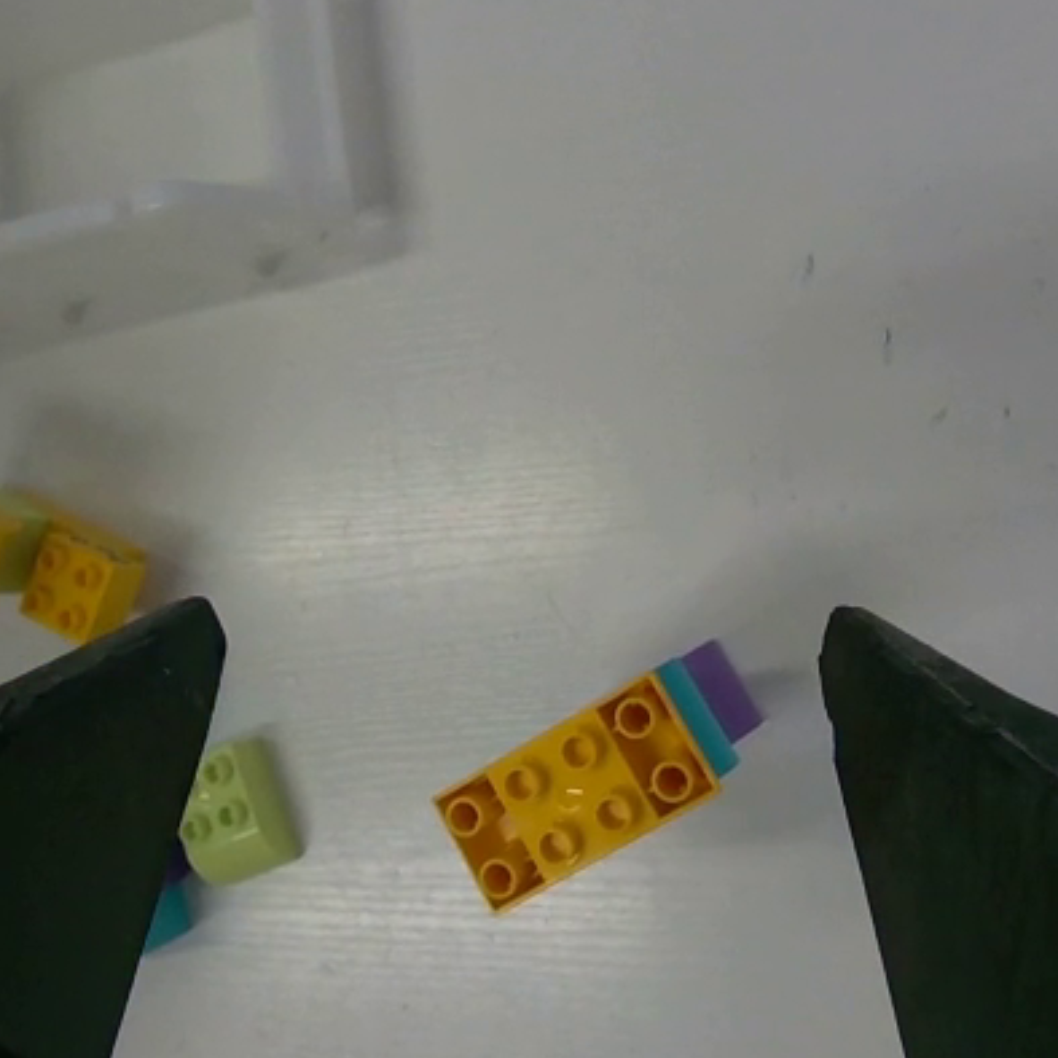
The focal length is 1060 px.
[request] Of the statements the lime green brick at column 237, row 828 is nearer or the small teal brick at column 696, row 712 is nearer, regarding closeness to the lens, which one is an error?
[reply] The lime green brick is nearer.
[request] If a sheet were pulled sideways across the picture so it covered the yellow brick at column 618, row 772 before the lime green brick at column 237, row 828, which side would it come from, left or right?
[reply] Right.
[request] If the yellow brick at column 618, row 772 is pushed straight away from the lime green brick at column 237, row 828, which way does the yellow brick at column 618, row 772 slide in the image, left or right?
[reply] Right.
